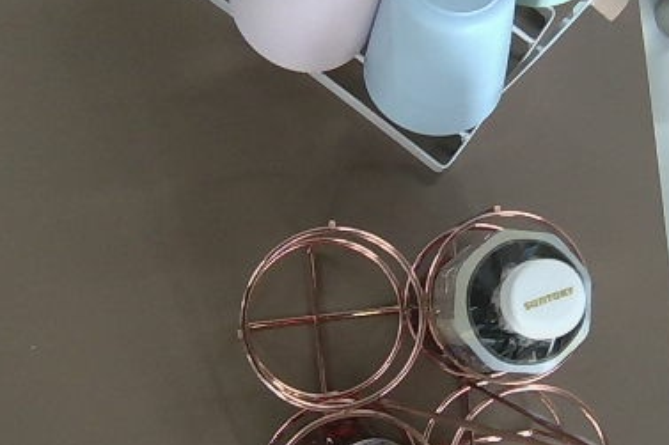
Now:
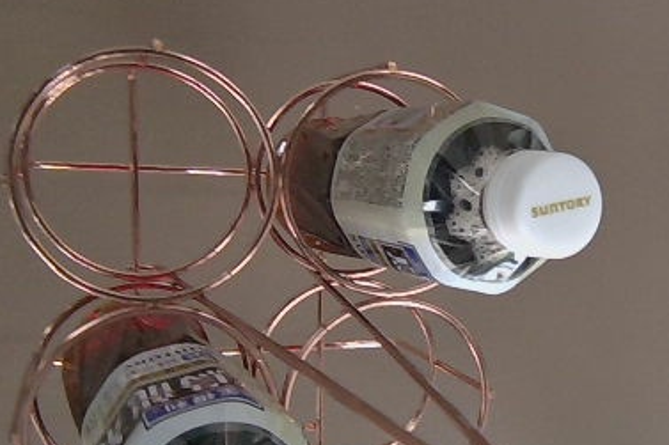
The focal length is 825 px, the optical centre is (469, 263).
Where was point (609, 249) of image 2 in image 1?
out of view
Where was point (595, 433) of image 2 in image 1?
out of view
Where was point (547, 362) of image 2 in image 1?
out of view
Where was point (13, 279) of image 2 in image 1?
out of view
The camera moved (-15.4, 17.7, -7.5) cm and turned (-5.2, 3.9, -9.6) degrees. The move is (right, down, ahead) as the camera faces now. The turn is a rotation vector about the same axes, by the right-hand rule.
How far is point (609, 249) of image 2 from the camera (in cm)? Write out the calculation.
Same point in image 1: out of view, so can't triangulate
Estimated depth ~ 60.2 cm
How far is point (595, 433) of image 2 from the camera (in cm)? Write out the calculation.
Same point in image 1: out of view, so can't triangulate
Estimated depth ~ 61.0 cm
